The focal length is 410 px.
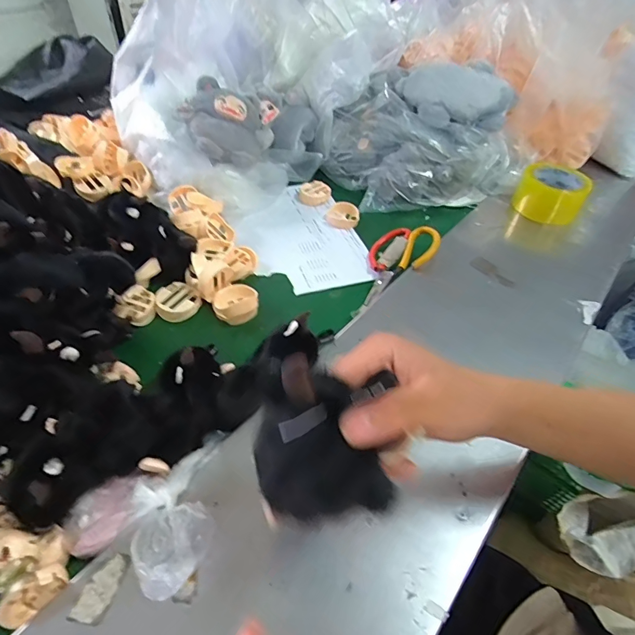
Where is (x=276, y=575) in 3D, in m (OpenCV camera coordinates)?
(-0.033, 0.209, 0.335)

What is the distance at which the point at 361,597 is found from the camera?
0.331 m

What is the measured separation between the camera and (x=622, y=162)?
835mm

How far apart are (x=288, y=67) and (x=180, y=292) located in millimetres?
577

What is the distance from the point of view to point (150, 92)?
73.6cm

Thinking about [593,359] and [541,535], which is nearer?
[593,359]

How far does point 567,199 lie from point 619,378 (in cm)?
30.6

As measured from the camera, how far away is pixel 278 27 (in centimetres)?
84.8

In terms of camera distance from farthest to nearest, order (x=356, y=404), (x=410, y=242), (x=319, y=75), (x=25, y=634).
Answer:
1. (x=319, y=75)
2. (x=410, y=242)
3. (x=25, y=634)
4. (x=356, y=404)

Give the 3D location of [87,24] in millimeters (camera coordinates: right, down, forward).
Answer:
(-1053, -1343, 1900)

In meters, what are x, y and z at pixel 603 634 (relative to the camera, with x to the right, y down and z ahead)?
(0.288, 0.320, 0.418)

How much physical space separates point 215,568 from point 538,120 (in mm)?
856

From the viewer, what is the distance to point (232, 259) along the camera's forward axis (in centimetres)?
62.2

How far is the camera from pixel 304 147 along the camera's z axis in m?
0.794

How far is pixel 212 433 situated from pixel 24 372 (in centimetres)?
17.8

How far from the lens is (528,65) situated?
31.16 inches

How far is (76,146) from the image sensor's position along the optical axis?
0.748 metres

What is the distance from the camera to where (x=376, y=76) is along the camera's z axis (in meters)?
0.792

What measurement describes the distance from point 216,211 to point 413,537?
1.738 feet

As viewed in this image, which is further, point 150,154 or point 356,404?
point 150,154

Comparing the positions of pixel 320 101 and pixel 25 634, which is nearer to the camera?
pixel 25 634

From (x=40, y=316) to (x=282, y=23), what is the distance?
77.5 centimetres

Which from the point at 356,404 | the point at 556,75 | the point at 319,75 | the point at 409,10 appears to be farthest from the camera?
the point at 409,10
